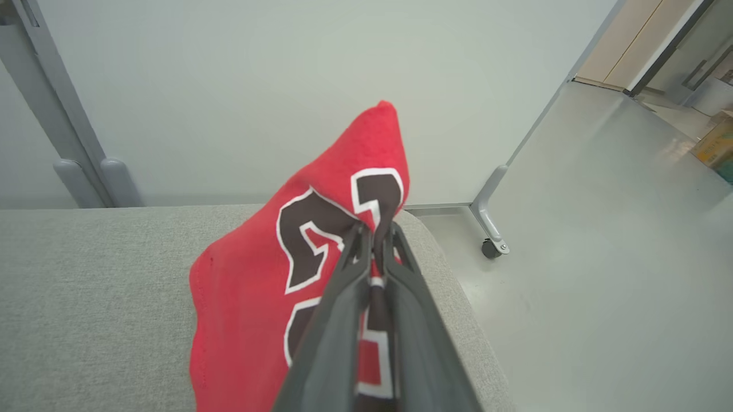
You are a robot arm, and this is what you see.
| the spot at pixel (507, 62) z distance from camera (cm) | 59.1 |
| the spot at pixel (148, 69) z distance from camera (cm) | 43.5 |
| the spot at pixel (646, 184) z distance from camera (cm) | 154.7 |
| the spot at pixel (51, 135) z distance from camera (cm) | 46.0 |
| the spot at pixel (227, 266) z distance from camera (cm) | 16.3 |
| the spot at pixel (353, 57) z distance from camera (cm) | 50.8 |
